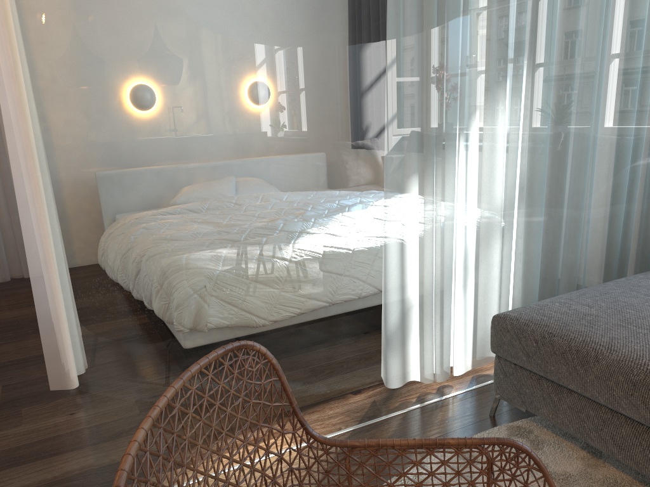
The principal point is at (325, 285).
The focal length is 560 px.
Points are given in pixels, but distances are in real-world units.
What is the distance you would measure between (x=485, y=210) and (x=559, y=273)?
0.53 m

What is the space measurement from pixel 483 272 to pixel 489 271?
3 centimetres

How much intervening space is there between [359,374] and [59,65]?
1295 millimetres

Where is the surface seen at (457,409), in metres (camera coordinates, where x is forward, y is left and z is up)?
(2.11, -0.50, -0.47)

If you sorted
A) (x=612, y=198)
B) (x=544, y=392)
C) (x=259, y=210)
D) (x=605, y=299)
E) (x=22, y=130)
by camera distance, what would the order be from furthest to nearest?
(x=612, y=198), (x=22, y=130), (x=605, y=299), (x=544, y=392), (x=259, y=210)

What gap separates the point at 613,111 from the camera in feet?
7.38

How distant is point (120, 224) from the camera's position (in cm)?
149

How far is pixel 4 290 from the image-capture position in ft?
13.1

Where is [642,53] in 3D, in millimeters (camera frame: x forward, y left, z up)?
(2247, -1272, 930)

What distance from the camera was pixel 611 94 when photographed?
2.22m

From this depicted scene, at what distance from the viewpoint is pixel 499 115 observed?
6.52ft

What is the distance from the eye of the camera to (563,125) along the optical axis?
2143 millimetres

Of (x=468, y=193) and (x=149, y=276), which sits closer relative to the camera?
(x=149, y=276)

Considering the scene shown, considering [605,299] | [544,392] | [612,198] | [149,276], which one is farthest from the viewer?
[612,198]

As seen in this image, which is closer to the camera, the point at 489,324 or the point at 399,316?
the point at 399,316

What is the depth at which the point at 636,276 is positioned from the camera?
2149mm

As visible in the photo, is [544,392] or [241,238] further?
[544,392]

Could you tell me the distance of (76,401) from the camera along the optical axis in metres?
2.33

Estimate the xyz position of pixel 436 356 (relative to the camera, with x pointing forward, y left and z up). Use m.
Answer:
(2.13, -0.42, -0.27)

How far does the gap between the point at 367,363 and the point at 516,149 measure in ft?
3.14

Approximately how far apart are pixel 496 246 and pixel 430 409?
67 cm

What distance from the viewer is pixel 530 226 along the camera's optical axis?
219 cm

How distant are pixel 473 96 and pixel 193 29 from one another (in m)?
0.96
